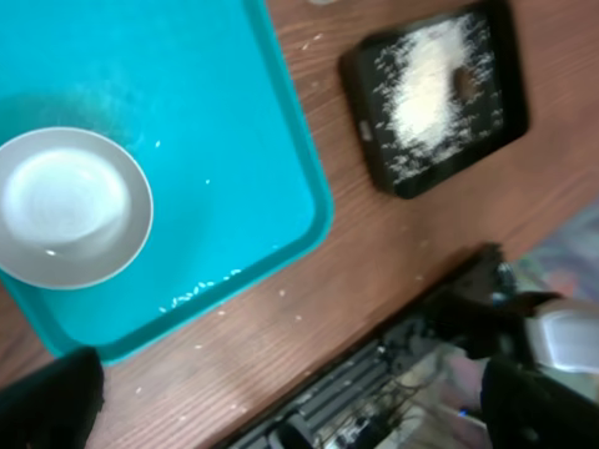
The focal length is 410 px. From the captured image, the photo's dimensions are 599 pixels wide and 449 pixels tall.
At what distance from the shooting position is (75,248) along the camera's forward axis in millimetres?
337

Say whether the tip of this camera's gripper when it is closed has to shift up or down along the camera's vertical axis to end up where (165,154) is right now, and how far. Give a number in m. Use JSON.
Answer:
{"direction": "up", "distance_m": 0.099}

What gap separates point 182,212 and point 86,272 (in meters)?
0.10

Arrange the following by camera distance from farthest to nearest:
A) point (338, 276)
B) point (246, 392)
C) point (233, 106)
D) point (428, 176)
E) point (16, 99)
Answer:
point (428, 176), point (338, 276), point (246, 392), point (233, 106), point (16, 99)

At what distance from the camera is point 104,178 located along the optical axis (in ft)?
1.13

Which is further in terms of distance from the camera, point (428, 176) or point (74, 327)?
point (428, 176)

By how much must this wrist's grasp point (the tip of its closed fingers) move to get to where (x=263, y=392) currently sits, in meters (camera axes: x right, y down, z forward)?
(-0.038, 0.155, 0.358)

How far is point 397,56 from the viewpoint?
1.599 feet

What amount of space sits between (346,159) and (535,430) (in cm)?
41.2

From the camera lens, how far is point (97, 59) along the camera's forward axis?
33.7 cm

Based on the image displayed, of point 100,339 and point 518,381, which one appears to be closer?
point 518,381

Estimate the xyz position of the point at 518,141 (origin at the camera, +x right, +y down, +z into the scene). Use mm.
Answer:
(336, -127, 622)

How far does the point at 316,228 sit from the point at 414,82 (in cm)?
22.4

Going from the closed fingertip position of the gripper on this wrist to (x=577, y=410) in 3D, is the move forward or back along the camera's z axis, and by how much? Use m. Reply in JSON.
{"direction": "back", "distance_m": 0.028}

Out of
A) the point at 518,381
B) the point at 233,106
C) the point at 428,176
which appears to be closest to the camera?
the point at 518,381

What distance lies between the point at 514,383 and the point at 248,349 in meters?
0.38

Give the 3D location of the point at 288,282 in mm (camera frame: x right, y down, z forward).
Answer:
(-12, 65, 454)

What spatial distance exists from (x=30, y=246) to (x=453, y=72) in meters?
0.52

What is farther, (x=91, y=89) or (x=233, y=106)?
(x=233, y=106)

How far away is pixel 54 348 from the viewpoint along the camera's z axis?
0.33 metres

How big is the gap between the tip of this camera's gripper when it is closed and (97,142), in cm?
30.5

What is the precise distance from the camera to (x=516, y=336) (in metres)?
0.40

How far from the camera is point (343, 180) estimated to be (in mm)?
474

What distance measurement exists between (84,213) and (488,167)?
1.740ft

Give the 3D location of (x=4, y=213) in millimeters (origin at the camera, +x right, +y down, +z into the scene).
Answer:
(-228, -8, 308)

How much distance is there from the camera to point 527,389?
0.08 meters

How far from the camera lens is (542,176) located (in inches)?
26.04
